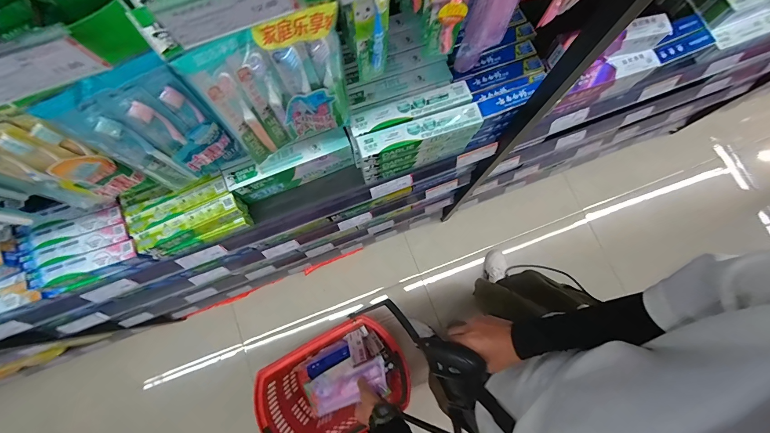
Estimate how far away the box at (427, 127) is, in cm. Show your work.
Edges: (360, 155), (483, 118)
Real size ~ 22.7 cm
Size in pixels = sqrt((483 - 360)**2 + (155 - 118)**2) = 128 px
Focal length ~ 330 px
Distance = focal length * real size / size in pixels = 330 * 22.7 / 128 = 58.5 cm
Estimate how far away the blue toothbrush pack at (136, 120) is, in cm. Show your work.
Edges: (30, 109), (242, 153)
Real size ~ 27.5 cm
Size in pixels = sqrt((242 - 30)**2 + (153 - 109)**2) = 217 px
Distance = focal length * real size / size in pixels = 330 * 27.5 / 217 = 41.8 cm
